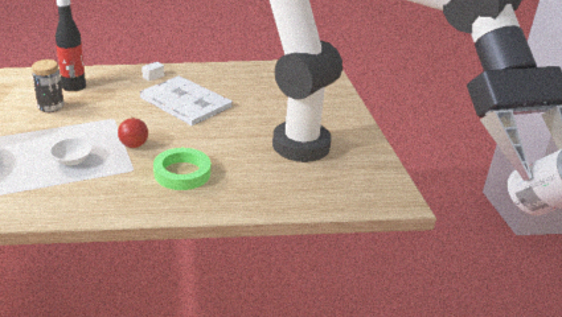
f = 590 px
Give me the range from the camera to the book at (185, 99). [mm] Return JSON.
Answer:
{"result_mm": 1341}
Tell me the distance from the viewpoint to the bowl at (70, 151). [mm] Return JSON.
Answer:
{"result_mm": 1143}
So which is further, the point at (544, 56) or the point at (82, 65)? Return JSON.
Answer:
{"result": "point at (544, 56)"}
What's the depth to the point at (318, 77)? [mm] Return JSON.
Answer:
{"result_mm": 1087}
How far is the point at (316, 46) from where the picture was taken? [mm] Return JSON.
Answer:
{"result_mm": 1098}
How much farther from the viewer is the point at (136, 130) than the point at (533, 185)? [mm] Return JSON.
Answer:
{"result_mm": 230}
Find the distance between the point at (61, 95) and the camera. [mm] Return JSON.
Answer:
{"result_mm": 1277}
